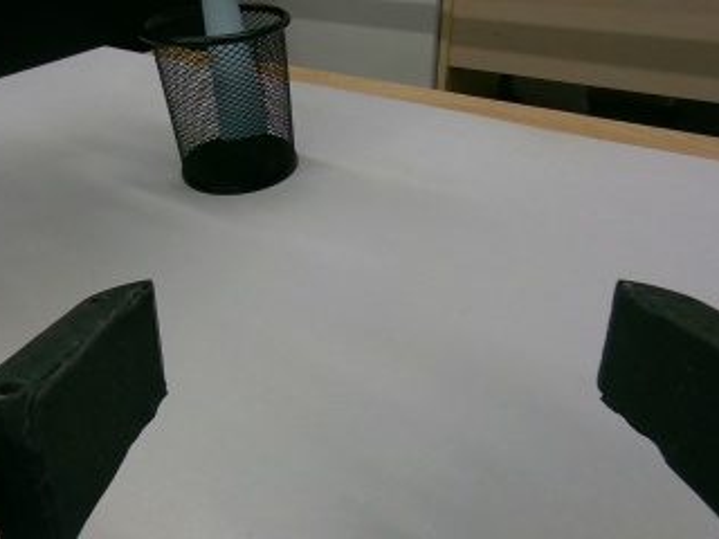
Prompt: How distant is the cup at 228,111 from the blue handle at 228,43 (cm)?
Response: 3.9 centimetres

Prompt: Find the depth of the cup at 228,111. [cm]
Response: 29.0 centimetres

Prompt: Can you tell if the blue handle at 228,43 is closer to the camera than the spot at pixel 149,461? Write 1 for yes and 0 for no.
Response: 0

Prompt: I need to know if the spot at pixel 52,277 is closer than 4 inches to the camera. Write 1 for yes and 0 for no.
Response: 0

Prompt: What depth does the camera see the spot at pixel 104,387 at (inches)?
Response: 2.8 inches

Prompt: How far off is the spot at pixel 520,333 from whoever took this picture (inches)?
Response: 8.8 inches

